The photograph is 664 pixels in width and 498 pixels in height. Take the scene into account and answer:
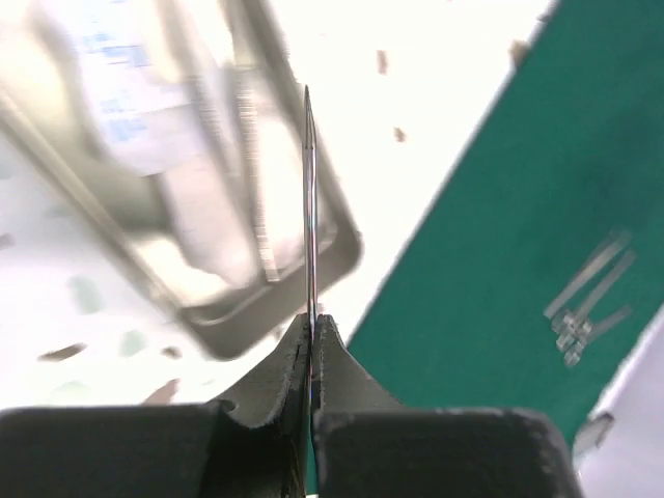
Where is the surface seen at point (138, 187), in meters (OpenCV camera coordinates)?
(-0.078, -0.025, 0.156)

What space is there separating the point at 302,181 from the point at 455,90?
0.338 ft

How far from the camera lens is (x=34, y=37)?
0.398ft

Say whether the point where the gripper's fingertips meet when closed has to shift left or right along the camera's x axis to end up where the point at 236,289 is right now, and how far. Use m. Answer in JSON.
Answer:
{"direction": "left", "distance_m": 0.042}

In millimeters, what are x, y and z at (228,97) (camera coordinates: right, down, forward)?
(-40, -56, 146)

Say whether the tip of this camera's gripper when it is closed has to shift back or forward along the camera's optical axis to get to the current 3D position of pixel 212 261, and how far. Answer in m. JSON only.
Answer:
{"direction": "forward", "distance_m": 0.022}

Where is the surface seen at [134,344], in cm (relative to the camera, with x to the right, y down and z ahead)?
(-9.3, 4.2, 18.3)

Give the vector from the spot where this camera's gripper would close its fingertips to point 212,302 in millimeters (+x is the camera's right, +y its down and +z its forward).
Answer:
(-53, 0, 47)

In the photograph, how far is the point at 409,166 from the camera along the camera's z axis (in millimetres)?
226

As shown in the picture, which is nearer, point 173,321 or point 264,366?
point 264,366

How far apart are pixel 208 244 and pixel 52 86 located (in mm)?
73

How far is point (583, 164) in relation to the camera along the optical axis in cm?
32.3

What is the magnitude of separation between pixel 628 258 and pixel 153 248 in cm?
50.6

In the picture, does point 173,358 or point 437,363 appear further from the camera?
point 437,363

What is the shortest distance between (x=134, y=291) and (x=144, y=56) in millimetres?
94

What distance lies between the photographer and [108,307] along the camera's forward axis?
0.556 ft

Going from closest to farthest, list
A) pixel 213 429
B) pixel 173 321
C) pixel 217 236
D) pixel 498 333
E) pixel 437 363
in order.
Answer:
1. pixel 213 429
2. pixel 217 236
3. pixel 173 321
4. pixel 437 363
5. pixel 498 333

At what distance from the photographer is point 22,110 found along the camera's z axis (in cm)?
12.7

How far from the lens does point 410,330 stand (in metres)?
0.29

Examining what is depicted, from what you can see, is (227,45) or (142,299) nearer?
(227,45)

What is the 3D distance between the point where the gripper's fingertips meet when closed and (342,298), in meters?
0.10

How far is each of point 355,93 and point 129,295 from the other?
136 mm

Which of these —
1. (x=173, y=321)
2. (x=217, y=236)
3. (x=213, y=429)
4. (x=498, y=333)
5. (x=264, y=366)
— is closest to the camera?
(x=213, y=429)

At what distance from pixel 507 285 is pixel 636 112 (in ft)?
0.59

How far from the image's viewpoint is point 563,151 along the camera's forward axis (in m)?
0.30

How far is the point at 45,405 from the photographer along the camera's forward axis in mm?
178

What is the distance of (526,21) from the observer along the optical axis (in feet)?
0.75
